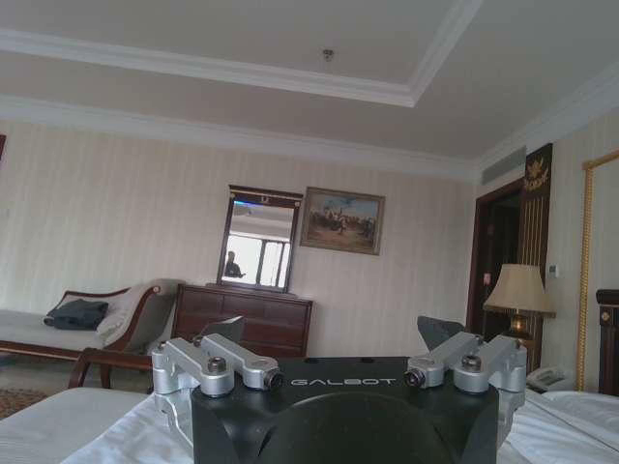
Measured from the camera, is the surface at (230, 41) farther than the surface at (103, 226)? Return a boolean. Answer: False
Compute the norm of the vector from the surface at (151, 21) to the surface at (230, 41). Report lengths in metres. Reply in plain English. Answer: The distance is about 0.53 m.
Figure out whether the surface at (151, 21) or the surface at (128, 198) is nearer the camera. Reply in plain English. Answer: The nearer one is the surface at (151, 21).
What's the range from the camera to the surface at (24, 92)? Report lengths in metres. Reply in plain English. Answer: Depth: 3.65 m.
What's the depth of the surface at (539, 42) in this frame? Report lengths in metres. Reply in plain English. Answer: Roughly 2.11 m from the viewpoint.
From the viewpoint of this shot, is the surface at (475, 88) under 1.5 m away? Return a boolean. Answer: False
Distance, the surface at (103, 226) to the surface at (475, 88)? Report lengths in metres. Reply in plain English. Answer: I get 3.53 m.
